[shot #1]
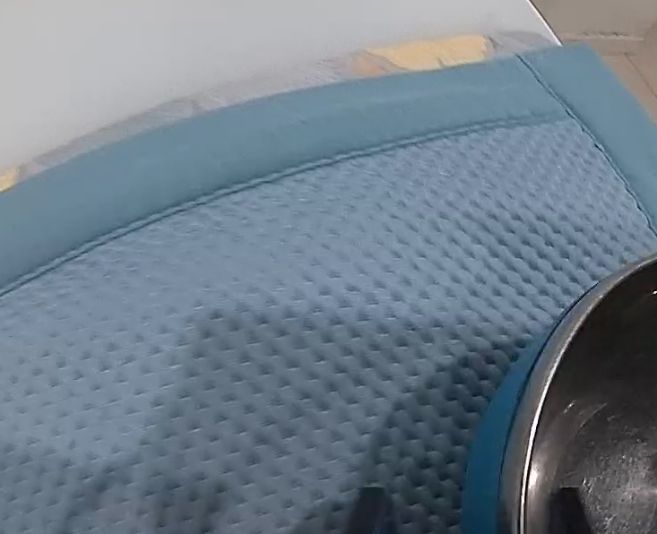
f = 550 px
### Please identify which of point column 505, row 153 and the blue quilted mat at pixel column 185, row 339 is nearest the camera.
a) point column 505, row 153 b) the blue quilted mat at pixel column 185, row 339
b)

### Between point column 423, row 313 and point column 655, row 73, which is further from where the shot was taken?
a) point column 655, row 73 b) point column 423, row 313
a)

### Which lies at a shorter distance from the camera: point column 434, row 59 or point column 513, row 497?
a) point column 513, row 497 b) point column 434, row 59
a)

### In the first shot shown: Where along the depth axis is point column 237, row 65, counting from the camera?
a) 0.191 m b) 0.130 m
a)

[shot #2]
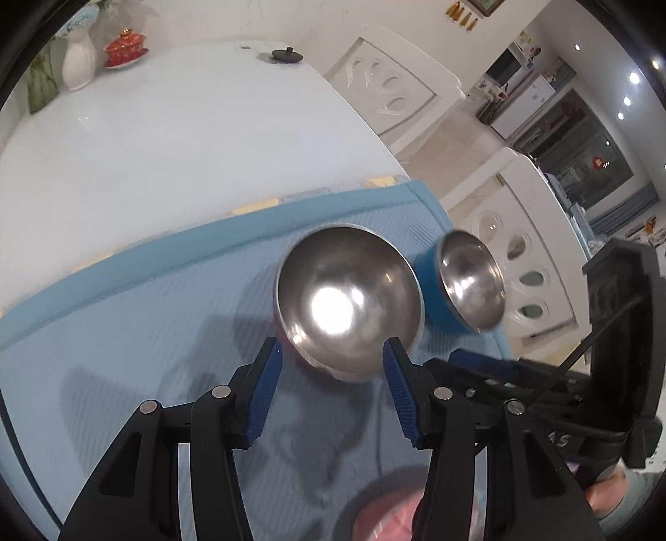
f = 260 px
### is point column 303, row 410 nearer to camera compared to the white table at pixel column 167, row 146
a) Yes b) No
a)

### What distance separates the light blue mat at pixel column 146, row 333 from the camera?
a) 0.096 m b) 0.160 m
b)

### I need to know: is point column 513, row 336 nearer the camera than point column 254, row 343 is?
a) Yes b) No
b)

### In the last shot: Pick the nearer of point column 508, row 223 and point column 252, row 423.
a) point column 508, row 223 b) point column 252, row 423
b)

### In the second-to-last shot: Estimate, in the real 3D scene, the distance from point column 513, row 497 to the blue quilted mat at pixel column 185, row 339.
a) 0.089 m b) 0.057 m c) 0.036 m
a)

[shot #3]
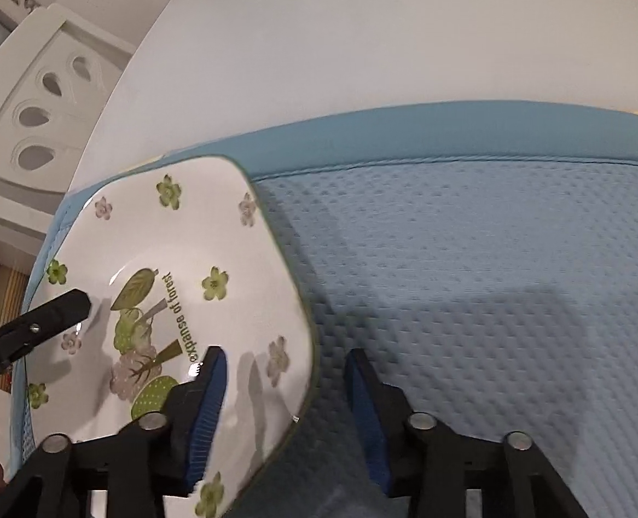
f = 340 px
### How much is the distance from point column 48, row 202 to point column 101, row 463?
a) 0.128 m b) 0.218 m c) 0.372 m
c)

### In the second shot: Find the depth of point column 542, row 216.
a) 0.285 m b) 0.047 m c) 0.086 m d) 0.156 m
a)

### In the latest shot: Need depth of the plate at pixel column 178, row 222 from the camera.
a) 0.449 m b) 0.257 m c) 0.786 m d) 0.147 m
d)

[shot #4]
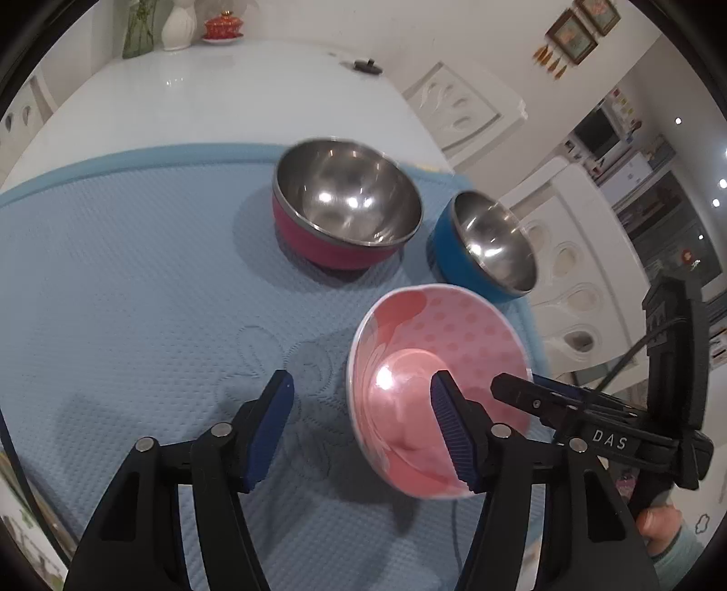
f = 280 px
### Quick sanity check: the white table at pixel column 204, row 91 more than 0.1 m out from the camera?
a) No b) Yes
b)

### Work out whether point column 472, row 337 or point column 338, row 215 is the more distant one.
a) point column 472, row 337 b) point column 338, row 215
b)

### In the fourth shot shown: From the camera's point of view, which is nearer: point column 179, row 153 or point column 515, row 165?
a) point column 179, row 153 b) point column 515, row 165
a)

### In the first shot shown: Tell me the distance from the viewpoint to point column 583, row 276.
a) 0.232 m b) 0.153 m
b)

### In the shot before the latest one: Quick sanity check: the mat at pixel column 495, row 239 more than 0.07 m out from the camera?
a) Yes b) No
a)

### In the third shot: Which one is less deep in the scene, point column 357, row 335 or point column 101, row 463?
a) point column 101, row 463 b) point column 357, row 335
a)

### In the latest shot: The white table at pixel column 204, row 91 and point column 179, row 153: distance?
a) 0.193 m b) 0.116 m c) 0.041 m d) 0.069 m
a)

